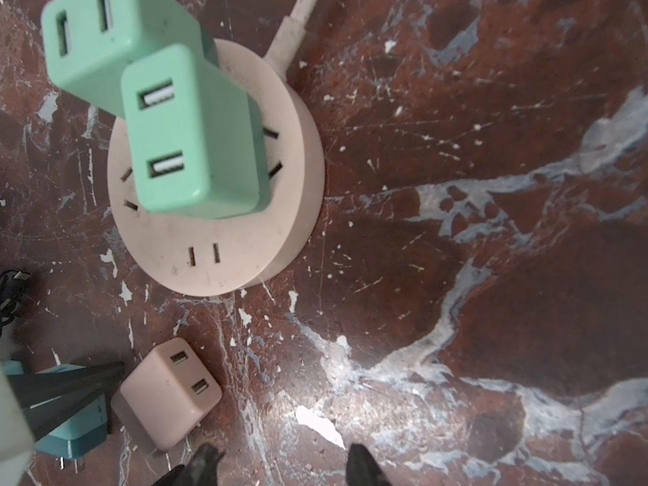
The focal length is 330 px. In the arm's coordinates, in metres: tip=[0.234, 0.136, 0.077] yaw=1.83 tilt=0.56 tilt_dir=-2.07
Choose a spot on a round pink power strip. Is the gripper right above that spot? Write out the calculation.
Round pink power strip: pixel (206, 259)
Spot straight below the gripper: (334, 369)
Offset right in the picture ~ -0.049 m
Offset up in the picture ~ 0.049 m
Picture right, in the arm's axes = (cos(yaw), sin(yaw)) = (cos(1.83), sin(1.83)) = (-0.256, 0.967)
Picture up, in the arm's axes = (-sin(yaw), cos(yaw)) = (-0.967, -0.256)
Move = offset right * picture right + offset up * picture up = -0.049 * (-0.256, 0.967) + 0.049 * (-0.967, -0.256) = (-0.035, -0.060) m
Target = tip + move = (0.234, 0.136) + (-0.035, -0.060) = (0.199, 0.076) m
Distance to move = sqrt((-0.035)**2 + (-0.060)**2) = 0.069 m
Lined up (within 0.02 m)? 0.069 >= 0.02, so no
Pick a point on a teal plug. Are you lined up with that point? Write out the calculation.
Teal plug: pixel (113, 18)
Spot straight below the gripper: (334, 369)
Offset right in the picture ~ -0.046 m
Offset up in the picture ~ 0.118 m
Picture right, in the arm's axes = (cos(yaw), sin(yaw)) = (cos(1.83), sin(1.83)) = (-0.256, 0.967)
Picture up, in the arm's axes = (-sin(yaw), cos(yaw)) = (-0.967, -0.256)
Move = offset right * picture right + offset up * picture up = -0.046 * (-0.256, 0.967) + 0.118 * (-0.967, -0.256) = (-0.102, -0.075) m
Target = tip + move = (0.234, 0.136) + (-0.102, -0.075) = (0.132, 0.061) m
Distance to move = sqrt((-0.102)**2 + (-0.075)**2) = 0.127 m
Lined up (within 0.02 m)? 0.127 >= 0.02, so no
